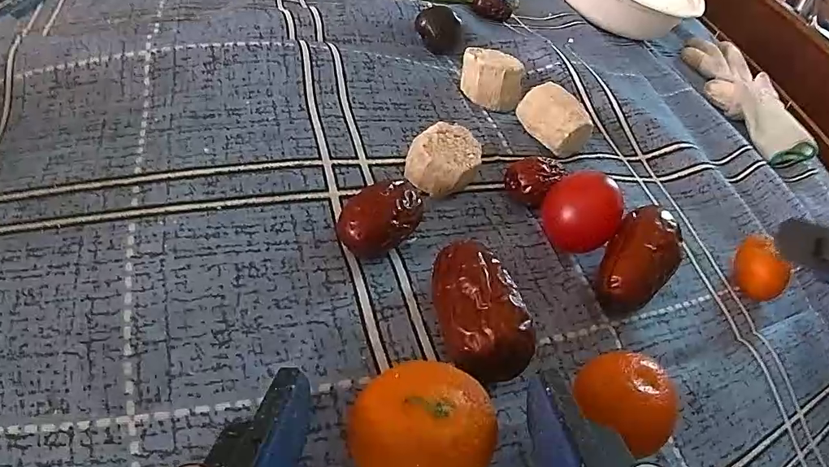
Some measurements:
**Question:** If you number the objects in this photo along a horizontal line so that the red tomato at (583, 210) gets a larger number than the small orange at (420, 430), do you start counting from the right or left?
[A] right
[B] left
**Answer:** [B]

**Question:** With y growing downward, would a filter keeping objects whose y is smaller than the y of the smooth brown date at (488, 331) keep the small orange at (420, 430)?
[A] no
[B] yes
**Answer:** [A]

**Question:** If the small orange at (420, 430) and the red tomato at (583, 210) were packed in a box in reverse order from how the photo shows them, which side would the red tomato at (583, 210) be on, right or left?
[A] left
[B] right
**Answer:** [A]

